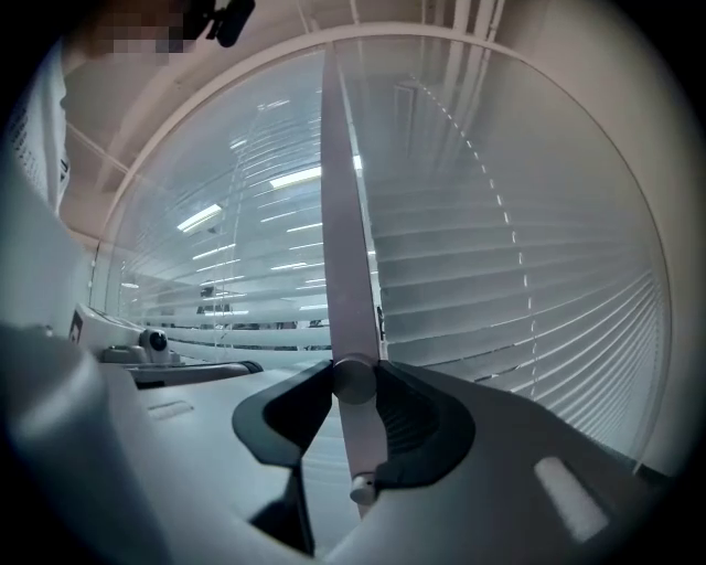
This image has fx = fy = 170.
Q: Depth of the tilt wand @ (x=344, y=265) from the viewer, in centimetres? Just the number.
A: 11.4
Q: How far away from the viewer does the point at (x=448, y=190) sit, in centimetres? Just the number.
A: 15.8
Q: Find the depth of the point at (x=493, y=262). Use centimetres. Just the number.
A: 13.8
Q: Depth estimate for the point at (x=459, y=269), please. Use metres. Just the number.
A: 0.143
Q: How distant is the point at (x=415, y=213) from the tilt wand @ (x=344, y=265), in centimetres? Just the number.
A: 10.0
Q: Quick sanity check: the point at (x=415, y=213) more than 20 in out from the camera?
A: no
